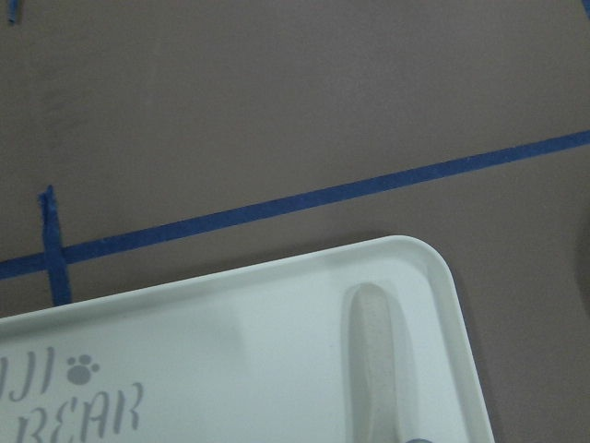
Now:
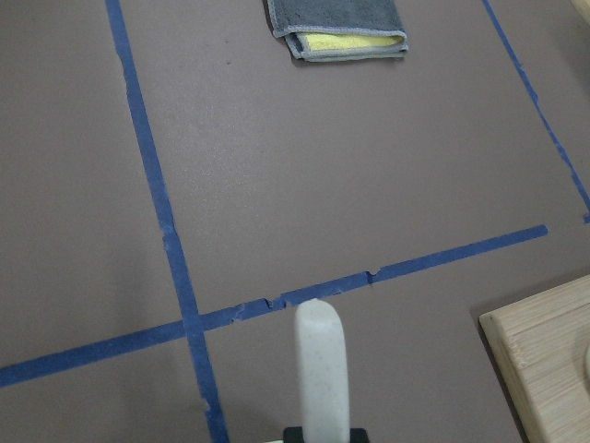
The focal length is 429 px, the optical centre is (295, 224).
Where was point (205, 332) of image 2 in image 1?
out of view
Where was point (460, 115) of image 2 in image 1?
out of view
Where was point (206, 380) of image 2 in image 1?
out of view
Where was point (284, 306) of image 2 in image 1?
out of view
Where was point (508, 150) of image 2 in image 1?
out of view
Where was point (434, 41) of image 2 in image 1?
out of view
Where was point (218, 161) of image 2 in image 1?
out of view
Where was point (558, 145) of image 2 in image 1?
out of view
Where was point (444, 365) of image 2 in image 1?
out of view
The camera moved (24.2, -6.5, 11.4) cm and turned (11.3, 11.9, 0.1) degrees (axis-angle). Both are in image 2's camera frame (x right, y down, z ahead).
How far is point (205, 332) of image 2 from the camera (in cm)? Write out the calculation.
In image 1: out of view, so can't triangulate
Depth by eye ≈ 25.0 cm
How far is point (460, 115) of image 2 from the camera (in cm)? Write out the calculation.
In image 1: out of view, so can't triangulate
Depth by eye ≈ 39.4 cm
